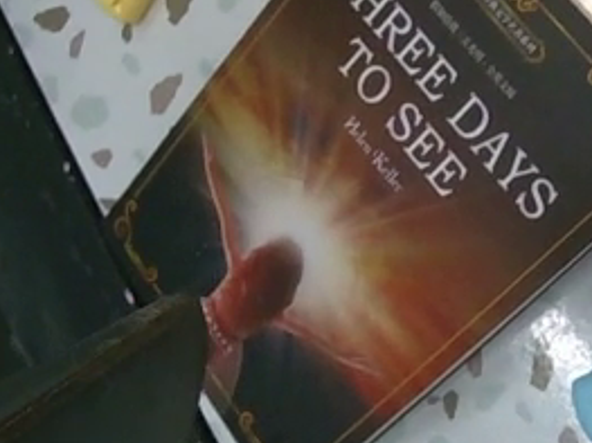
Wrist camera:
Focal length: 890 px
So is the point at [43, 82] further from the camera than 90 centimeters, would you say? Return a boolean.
False
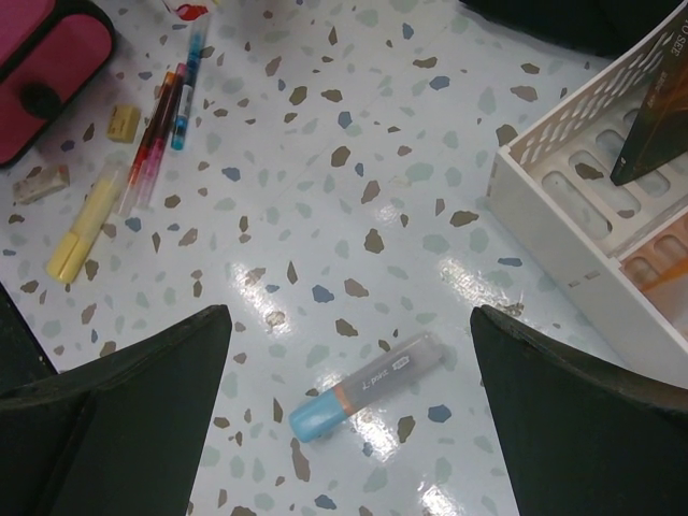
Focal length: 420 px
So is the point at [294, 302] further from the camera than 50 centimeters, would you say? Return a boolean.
False
